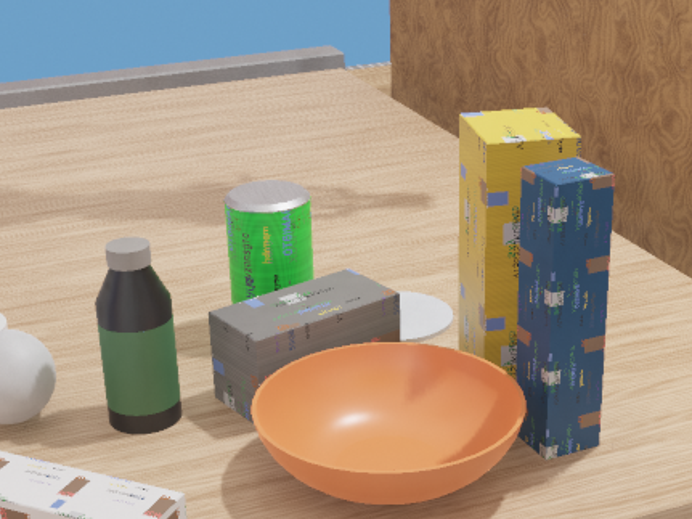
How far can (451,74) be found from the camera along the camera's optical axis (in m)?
1.711

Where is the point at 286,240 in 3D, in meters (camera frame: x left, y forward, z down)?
(0.045, 0.976, -0.014)

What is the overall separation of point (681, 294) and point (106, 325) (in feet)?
1.629

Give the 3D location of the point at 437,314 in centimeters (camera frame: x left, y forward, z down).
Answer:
(-7.5, 105.9, 4.5)

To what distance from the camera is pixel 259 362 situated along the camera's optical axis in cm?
87.8

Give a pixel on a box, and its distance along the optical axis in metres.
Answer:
(40, 513), 0.737 metres

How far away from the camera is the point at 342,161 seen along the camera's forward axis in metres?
1.461

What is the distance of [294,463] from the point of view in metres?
0.770

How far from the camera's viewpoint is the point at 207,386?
0.961m

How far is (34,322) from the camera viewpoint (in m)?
1.079

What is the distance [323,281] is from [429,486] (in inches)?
9.62

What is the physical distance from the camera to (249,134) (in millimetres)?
1572

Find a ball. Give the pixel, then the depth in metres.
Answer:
(7, 376), 0.880 metres

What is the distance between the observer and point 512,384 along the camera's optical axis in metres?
0.843

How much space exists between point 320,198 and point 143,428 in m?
0.499

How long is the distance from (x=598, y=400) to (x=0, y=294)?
554 millimetres

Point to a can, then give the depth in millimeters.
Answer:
[268, 238], 972 millimeters
